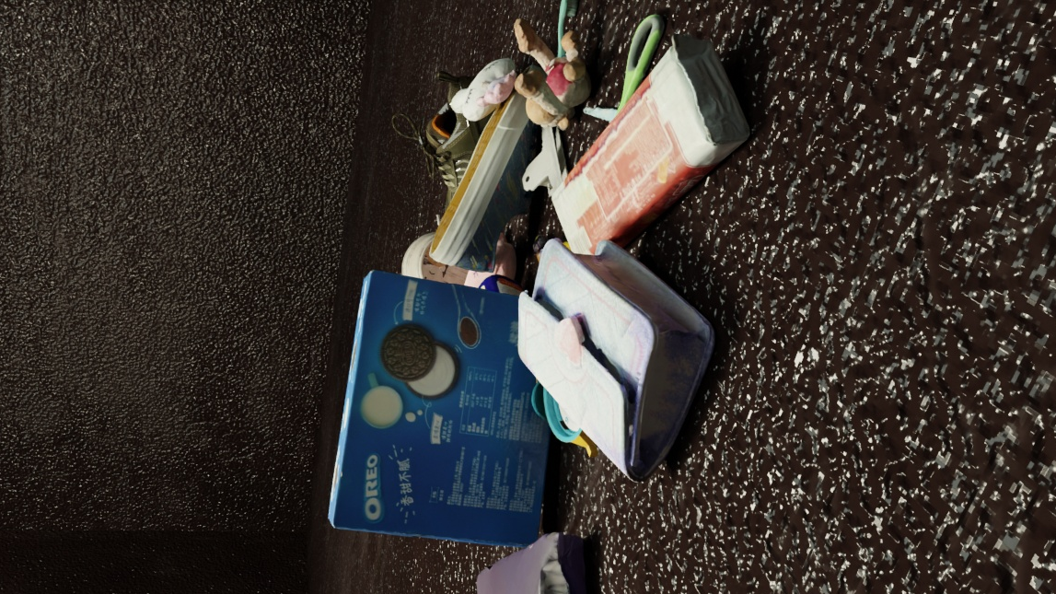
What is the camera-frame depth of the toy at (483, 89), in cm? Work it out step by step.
Edges: (456, 113), (512, 60)
Real size across the view ≈ 8.2 cm
Size in the image = √((512 − 456)² + (113 − 60)²) = 77 px
Focal length ≈ 840 px
Distance from the camera = focal length × real size / size in the image = 840 × 8.2 / 77 = 89.5 cm
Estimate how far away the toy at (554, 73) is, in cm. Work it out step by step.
Edges: (566, 32), (565, 129)
Real size across the view ≈ 9.2 cm
Size in the image = √((566 − 565)² + (129 − 32)²) = 97 px
Distance from the camera = focal length × real size / size in the image = 840 × 9.2 / 97 = 79.7 cm
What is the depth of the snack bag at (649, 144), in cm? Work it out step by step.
Edges: (722, 63), (573, 252)
Real size across the view ≈ 18.0 cm
Size in the image = √((722 − 573)² + (252 − 63)²) = 241 px
Distance from the camera = focal length × real size / size in the image = 840 × 18.0 / 241 = 62.7 cm
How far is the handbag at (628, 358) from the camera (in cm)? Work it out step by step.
Edges: (518, 295), (679, 433)
Real size across the view ≈ 15.5 cm
Size in the image = √((679 − 518)² + (433 − 295)²) = 212 px
Distance from the camera = focal length × real size / size in the image = 840 × 15.5 / 212 = 61.4 cm
